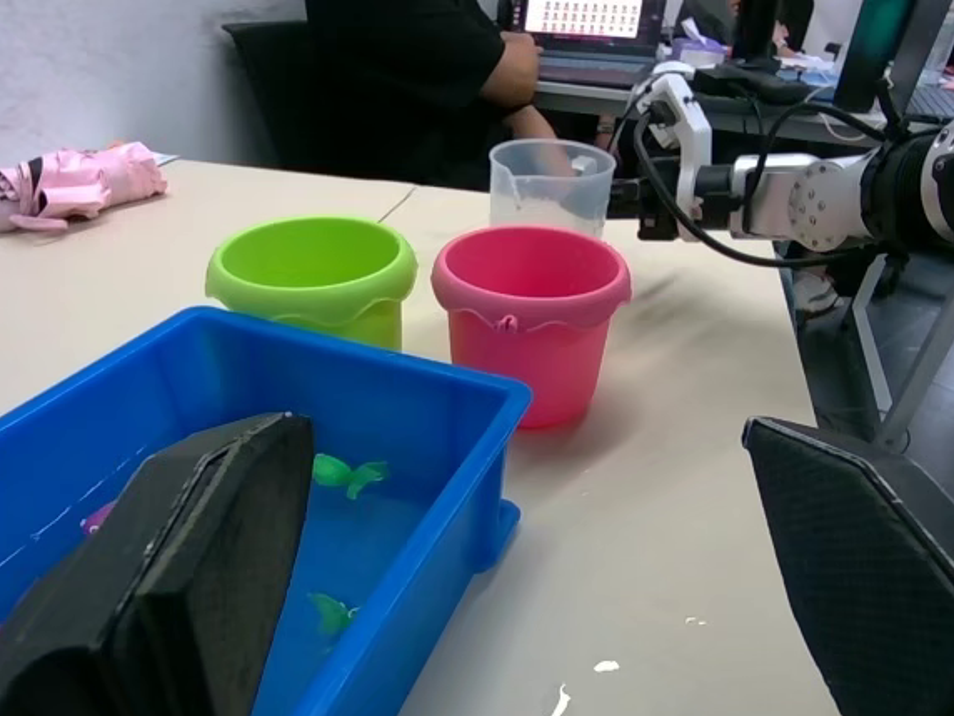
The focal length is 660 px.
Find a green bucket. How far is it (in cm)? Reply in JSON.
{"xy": [319, 257], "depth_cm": 42.8}
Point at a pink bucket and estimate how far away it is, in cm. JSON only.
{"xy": [534, 324], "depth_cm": 33.9}
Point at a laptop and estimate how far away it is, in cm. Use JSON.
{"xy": [601, 42], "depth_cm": 136.2}
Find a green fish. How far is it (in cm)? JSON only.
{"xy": [334, 471], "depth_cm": 35.0}
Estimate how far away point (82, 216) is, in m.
0.670
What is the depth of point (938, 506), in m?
0.068
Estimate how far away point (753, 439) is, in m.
0.101
